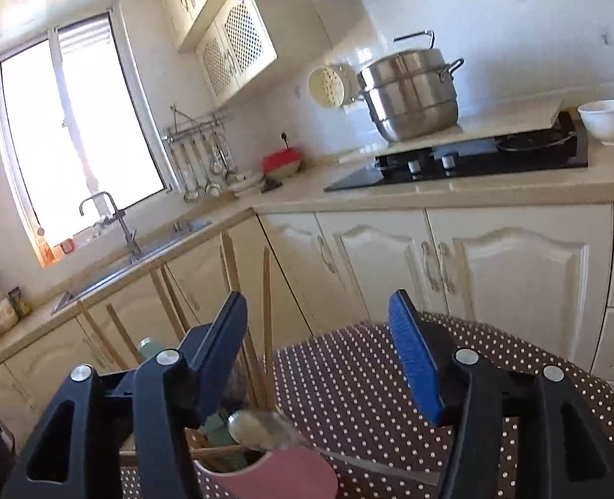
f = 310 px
Prompt: What's the camera depth reading for the surface at (196, 130) in cm?
Response: I'd estimate 163 centimetres.

Prompt: Between the surface at (196, 130) and the surface at (85, 86), how far is it in cm?
Response: About 79 centimetres, straight-line.

Prompt: Estimate how far from the lens the surface at (85, 86) is. I need it in cm.
Response: The camera is 130 centimetres from the surface at (85, 86).

Prompt: So how far away from us is the surface at (172, 232) in this picture in cm?
Response: Roughly 155 centimetres.

Prompt: Which is at less depth: the surface at (361, 173) or the surface at (189, 232)?
Response: The surface at (361, 173), I think.

Prompt: Estimate the distance between the camera and the surface at (297, 295). I need it in cm.
Response: Looks like 140 centimetres.

Prompt: What depth does the camera see the surface at (56, 222) at in cm?
Response: 131 centimetres.

Prompt: How much distance lies between the surface at (172, 232) and the surface at (361, 173), point to point in cm?
Response: Around 105 centimetres.

